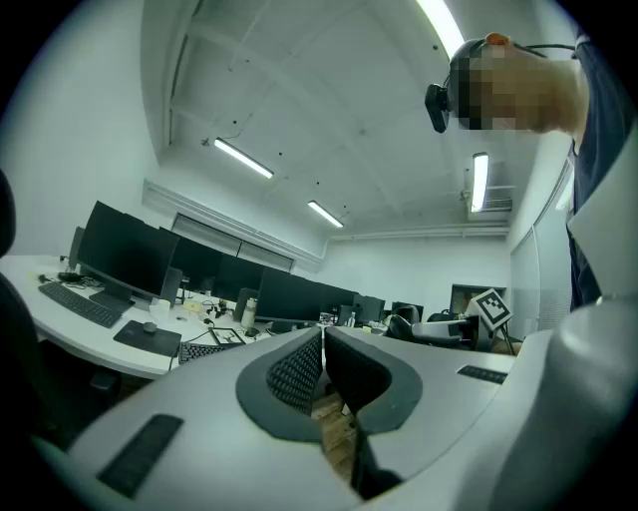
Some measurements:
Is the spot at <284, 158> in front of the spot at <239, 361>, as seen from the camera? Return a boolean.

False

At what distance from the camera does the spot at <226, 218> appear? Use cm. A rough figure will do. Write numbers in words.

Three hundred eleven centimetres.

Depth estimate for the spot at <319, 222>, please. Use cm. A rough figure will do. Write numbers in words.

Five hundred ten centimetres.

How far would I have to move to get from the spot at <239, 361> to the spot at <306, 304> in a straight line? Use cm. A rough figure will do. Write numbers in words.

One hundred nine centimetres.

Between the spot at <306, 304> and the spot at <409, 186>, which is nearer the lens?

The spot at <306, 304>.

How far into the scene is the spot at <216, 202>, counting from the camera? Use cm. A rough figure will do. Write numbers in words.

Three hundred two centimetres.

